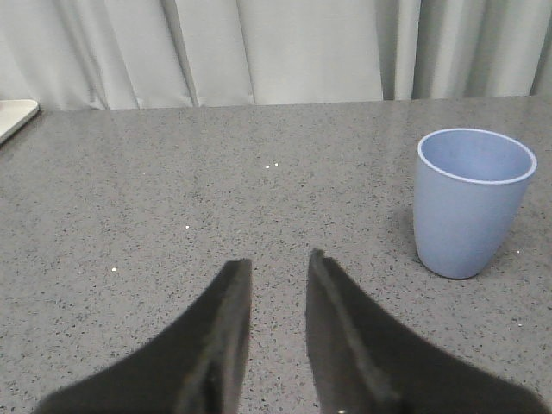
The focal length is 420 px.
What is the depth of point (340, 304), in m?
0.088
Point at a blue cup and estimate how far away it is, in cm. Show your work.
Position in the image: (474, 172)
Edge pixels: (428, 267), (488, 131)
Span in pixels = √((488 - 428)² + (267 - 131)²) = 149 px
Physical span ≈ 11.9 cm
Distance = focal length · physical span / span in pixels = 420 · 11.9 / 149 = 33.5 cm
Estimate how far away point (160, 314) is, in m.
0.336
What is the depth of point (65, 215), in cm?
45.1
